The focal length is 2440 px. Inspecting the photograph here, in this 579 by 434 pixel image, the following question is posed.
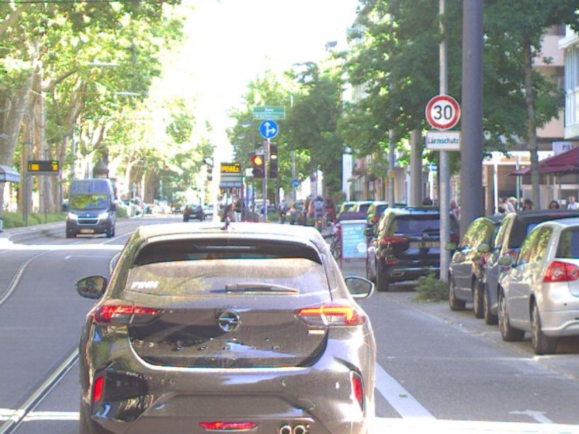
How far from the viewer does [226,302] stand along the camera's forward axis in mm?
13241

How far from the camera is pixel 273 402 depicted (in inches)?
516

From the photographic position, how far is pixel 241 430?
13.0 metres

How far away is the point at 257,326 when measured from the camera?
13.2 metres

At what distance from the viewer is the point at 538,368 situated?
24494 millimetres

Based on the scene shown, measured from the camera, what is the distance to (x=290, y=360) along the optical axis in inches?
517

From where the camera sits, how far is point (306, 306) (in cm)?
1315

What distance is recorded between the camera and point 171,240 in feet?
45.6

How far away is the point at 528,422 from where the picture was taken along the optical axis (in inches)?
712
